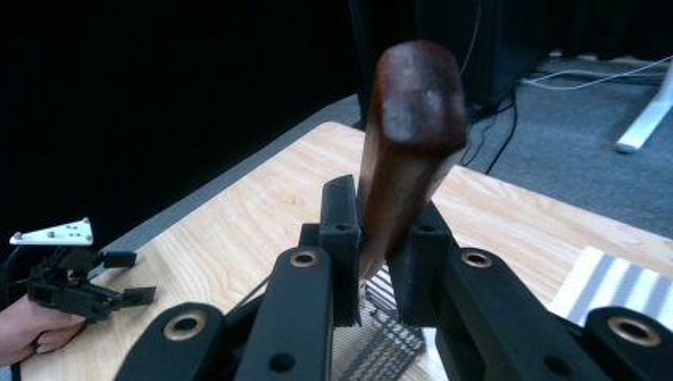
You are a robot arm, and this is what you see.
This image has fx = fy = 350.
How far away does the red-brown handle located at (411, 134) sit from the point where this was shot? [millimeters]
about 52 millimeters
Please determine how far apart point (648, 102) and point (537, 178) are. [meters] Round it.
about 0.69 meters
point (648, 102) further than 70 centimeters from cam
yes
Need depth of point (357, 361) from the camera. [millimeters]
about 338 millimeters
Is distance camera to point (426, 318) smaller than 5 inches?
yes
